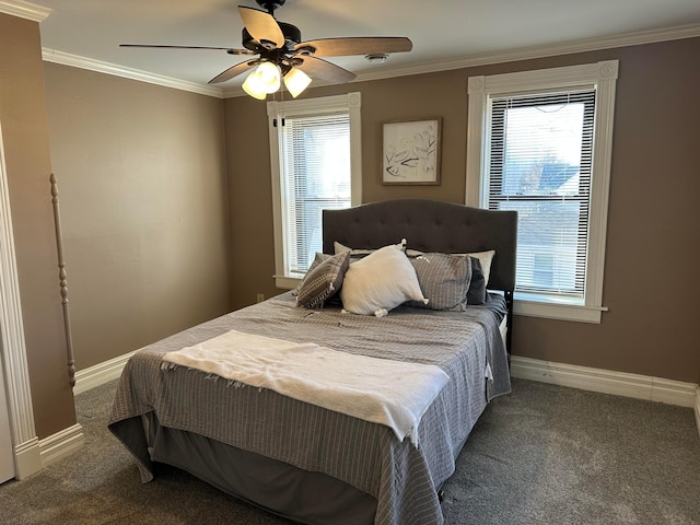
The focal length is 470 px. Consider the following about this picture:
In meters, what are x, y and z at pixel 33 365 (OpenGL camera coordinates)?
(-1.73, -0.56, -2.59)

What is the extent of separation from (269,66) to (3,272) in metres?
1.71

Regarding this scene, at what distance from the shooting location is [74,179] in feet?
11.1

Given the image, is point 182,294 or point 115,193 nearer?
point 115,193

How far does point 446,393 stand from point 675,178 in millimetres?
2186

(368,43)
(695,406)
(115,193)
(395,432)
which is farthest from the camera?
(115,193)

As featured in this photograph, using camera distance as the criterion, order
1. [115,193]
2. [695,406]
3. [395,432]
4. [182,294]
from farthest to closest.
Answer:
1. [182,294]
2. [115,193]
3. [695,406]
4. [395,432]

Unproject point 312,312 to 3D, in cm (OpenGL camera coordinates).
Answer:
(-25, -32, -309)

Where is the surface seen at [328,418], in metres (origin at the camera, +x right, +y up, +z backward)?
(-0.08, -0.60, -1.84)

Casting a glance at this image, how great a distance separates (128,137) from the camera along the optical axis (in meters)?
3.76

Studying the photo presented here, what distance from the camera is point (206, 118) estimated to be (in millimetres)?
4449

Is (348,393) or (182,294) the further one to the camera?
(182,294)

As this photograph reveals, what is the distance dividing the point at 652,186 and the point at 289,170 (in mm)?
2924

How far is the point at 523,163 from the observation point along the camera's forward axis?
11.5 ft

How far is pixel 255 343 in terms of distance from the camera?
2.44 m

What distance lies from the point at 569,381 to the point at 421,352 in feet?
5.87

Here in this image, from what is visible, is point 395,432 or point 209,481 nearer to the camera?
point 395,432

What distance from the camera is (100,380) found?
3.67m

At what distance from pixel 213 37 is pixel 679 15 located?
8.92 feet

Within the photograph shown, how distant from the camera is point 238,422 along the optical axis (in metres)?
2.05

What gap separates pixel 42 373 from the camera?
264 cm

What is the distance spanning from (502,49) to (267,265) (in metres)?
2.77

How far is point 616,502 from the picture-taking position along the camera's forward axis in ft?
7.29
